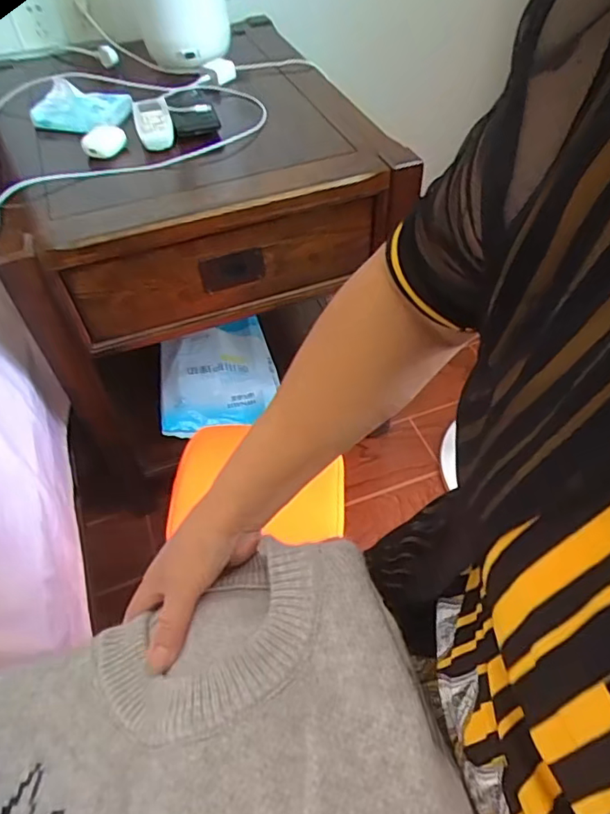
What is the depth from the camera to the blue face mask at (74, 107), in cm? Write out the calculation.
Edges: (35, 104), (130, 115)
Actual size parallel to the image plane: about 14.9 cm
Size in pixels = sqrt((130 - 35)^2 + (115 - 104)^2) = 96 px
Focal length: about 550 px
Distance from the camera = focal length * actual size / size in pixels = 550 * 14.9 / 96 = 85.4 cm
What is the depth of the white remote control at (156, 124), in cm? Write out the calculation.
Edges: (147, 99), (160, 152)
Actual size parallel to the image plane: about 8.1 cm
Size in pixels = sqrt((160 - 147)^2 + (152 - 99)^2) = 55 px
Distance from the camera = focal length * actual size / size in pixels = 550 * 8.1 / 55 = 81.0 cm
